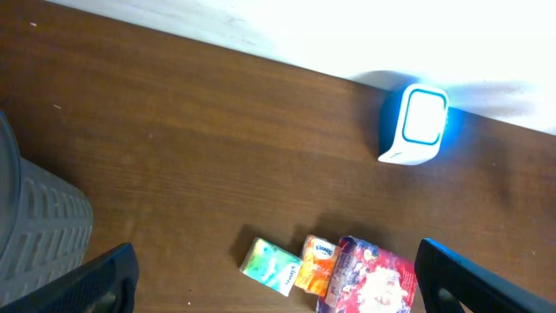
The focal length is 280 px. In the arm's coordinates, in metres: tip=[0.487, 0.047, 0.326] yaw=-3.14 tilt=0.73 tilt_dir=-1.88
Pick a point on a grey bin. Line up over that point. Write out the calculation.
Grey bin: at (45, 207)
Spot straight below the gripper: (216, 230)
Error right in the image ≈ -0.144 m
Error up in the image ≈ 0.021 m
Image right, in the arm's axes = (cos(yaw), sin(yaw)) = (cos(-3.14), sin(-3.14)) = (-1.000, -0.002)
Image up, in the arm's axes = (-sin(yaw), cos(yaw)) = (0.002, -1.000)
Move = error right × image right + error up × image up = -0.144 × (-1.000, -0.002) + 0.021 × (0.002, -1.000) = (0.144, -0.021) m
Goal = tip + move = (0.487, 0.047) + (0.144, -0.021) = (0.631, 0.026) m
Length of the move = √(0.144² + (-0.021)²) = 0.146 m
Lined up already (within 0.02 m)? 0.146 ≥ 0.02, so no
